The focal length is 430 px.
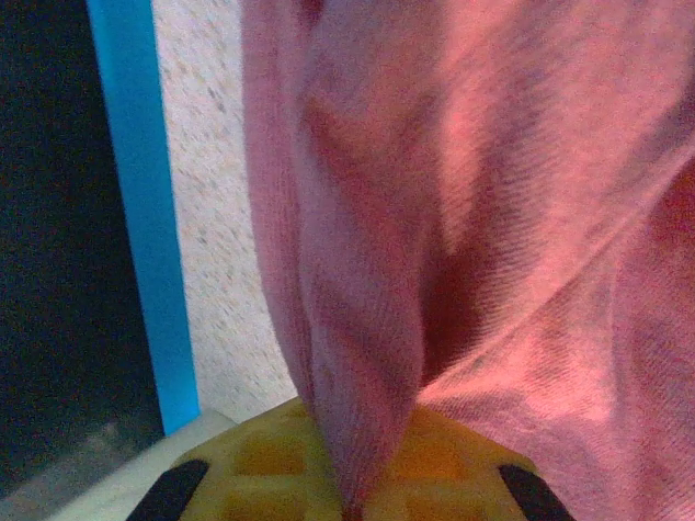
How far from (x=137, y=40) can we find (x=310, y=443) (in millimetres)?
212

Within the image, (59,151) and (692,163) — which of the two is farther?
(59,151)

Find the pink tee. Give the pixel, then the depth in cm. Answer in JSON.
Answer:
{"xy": [489, 217], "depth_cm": 10.0}

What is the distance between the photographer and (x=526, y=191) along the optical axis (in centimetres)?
9.8

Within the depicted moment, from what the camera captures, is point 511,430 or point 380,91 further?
point 511,430

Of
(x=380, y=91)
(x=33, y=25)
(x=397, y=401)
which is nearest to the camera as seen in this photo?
(x=397, y=401)

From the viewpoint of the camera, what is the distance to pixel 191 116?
0.189 meters

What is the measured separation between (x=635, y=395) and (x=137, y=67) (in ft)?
0.805

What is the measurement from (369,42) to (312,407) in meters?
0.077

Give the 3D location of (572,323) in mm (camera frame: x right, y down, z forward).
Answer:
(62, 17, 116)

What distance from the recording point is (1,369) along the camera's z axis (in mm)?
239

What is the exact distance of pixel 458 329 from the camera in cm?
10.8

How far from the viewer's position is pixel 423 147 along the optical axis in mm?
96

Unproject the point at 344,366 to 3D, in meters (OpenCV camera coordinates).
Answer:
(0.000, 0.018, 0.071)

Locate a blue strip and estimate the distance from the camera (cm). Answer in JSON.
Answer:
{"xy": [144, 217], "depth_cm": 25.1}

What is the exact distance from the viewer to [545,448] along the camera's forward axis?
13.0 centimetres

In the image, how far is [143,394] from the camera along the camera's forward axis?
0.316 metres

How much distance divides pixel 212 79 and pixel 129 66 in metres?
0.070

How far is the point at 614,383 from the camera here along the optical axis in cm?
12.0

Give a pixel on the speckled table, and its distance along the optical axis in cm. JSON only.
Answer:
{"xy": [216, 217], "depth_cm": 20.3}
